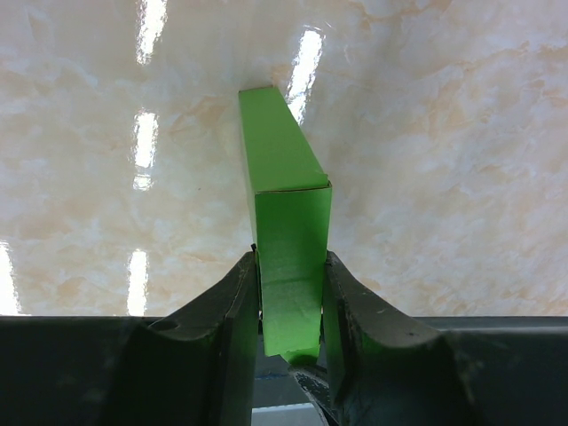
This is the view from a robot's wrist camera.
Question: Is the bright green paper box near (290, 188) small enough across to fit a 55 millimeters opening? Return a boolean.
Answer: True

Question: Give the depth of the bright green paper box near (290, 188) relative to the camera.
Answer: 106 millimeters.

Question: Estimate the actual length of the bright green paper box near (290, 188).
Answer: 133 millimeters.

